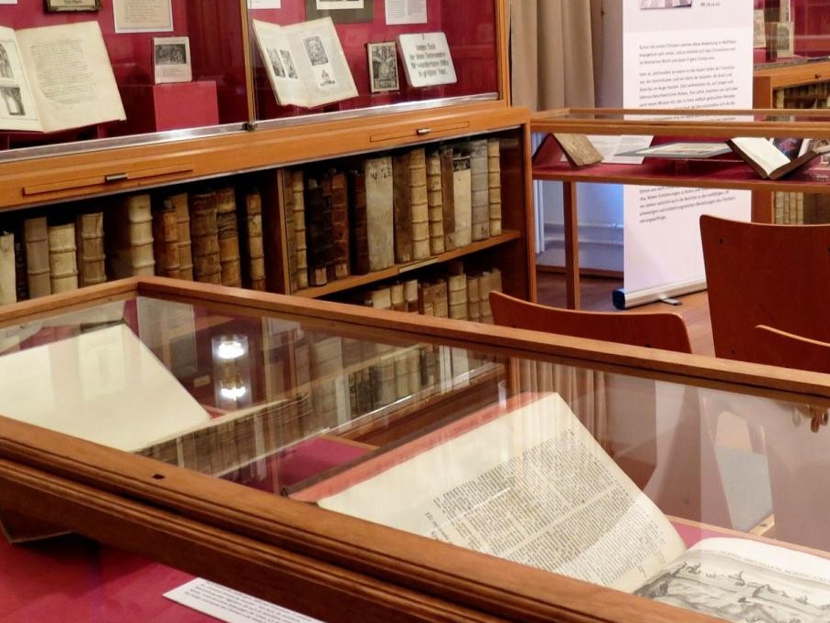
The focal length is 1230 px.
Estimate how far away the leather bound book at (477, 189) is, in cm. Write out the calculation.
Edges: (477, 139), (480, 240)
Physical span ≈ 34.6 cm
Apparent span = √((480 - 477)² + (240 - 139)²) = 101 px
Distance = focal length × physical span / apparent span = 1230 × 34.6 / 101 = 421.4 cm
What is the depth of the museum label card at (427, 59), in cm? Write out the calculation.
Edges: (420, 32), (433, 87)
Physical span ≈ 19.7 cm
Apparent span = √((433 - 420)² + (87 - 32)²) = 57 px
Distance = focal length × physical span / apparent span = 1230 × 19.7 / 57 = 425.1 cm
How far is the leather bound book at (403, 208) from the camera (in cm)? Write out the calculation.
Edges: (400, 154), (403, 262)
Physical span ≈ 34.8 cm
Apparent span = √((403 - 400)² + (262 - 154)²) = 108 px
Distance = focal length × physical span / apparent span = 1230 × 34.8 / 108 = 396.3 cm
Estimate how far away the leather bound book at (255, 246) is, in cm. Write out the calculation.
Edges: (251, 189), (256, 290)
Physical span ≈ 28.0 cm
Apparent span = √((256 - 251)² + (290 - 189)²) = 101 px
Distance = focal length × physical span / apparent span = 1230 × 28.0 / 101 = 341.0 cm
